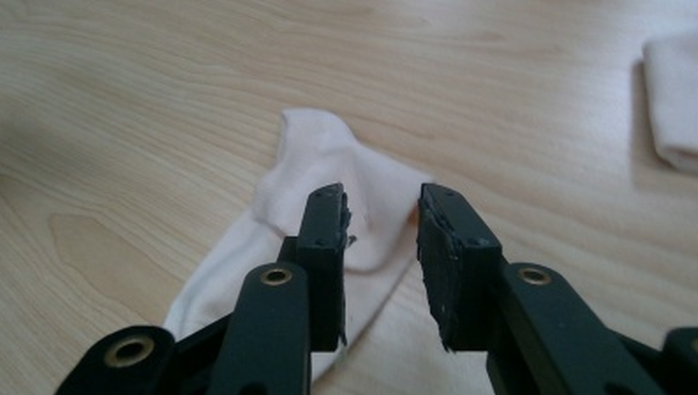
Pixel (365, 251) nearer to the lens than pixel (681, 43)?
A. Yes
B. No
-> A. Yes
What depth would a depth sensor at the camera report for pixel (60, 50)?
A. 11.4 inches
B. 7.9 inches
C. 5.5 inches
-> A. 11.4 inches
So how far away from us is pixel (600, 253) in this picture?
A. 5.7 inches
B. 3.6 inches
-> A. 5.7 inches
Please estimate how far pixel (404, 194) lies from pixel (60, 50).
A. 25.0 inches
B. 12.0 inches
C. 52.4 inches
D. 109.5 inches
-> B. 12.0 inches
